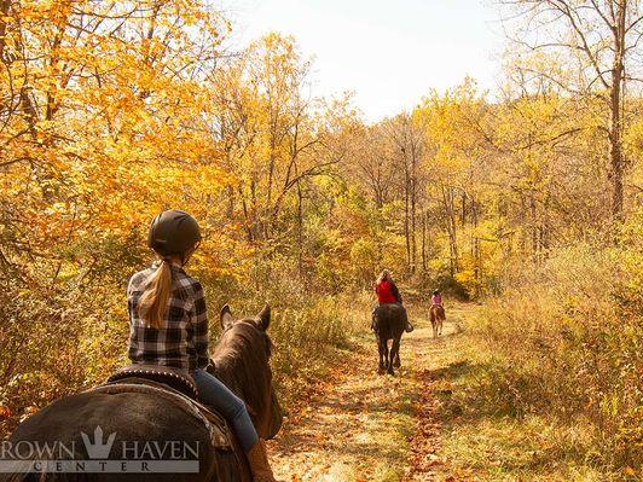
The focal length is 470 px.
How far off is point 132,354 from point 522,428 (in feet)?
19.9

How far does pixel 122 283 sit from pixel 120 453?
18.0 feet

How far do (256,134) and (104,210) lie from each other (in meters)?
13.4

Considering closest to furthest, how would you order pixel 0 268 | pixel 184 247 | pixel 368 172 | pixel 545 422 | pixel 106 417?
pixel 106 417 < pixel 184 247 < pixel 0 268 < pixel 545 422 < pixel 368 172

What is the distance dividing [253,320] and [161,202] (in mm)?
4404

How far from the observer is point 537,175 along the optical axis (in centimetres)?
2001

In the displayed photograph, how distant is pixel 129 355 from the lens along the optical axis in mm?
3001

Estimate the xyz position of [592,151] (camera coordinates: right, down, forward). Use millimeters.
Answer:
(9018, -2974, 15279)

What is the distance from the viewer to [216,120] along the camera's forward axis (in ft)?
58.2

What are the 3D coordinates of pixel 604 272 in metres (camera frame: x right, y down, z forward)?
(5.61, 0.62, 9.09)

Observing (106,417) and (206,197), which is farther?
(206,197)

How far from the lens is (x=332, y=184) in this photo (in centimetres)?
3424

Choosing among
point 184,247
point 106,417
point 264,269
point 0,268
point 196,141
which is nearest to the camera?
point 106,417

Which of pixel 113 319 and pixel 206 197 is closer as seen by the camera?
pixel 113 319

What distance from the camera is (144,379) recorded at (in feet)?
8.99

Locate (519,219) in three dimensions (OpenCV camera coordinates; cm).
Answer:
(1207, -133, 2820)

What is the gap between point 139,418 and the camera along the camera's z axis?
232 centimetres

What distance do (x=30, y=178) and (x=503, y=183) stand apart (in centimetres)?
1985

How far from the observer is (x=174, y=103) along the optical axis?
327 inches

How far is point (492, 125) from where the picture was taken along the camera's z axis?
2452 centimetres

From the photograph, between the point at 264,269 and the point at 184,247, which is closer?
the point at 184,247

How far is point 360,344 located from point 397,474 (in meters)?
9.93

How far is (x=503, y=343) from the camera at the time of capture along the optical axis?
11.4m
